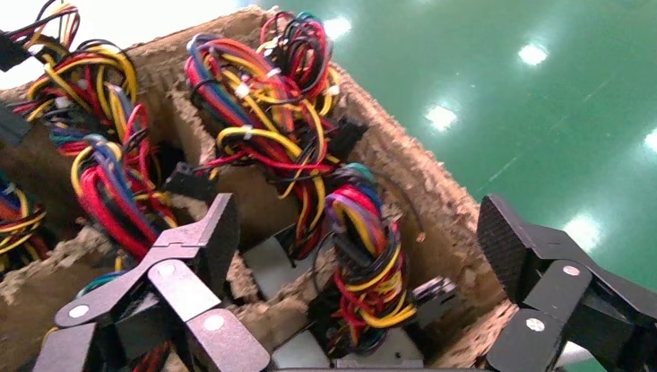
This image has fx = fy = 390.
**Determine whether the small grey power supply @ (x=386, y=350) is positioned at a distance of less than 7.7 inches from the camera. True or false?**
false

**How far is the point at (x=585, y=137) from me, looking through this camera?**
54.4 inches

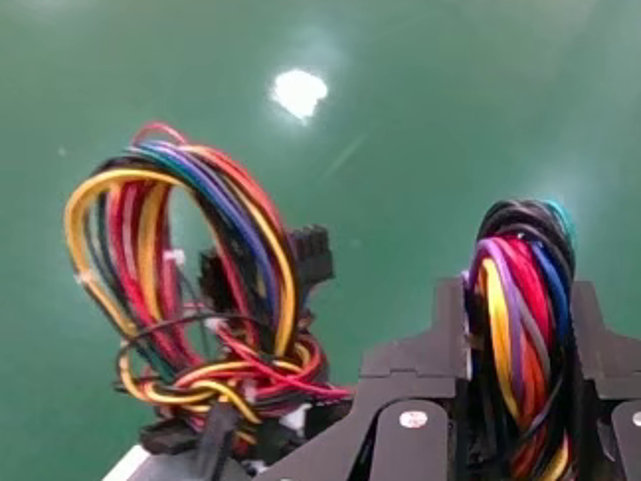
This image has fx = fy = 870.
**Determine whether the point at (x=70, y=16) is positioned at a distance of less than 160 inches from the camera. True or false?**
true

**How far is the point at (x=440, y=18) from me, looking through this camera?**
102.8 inches

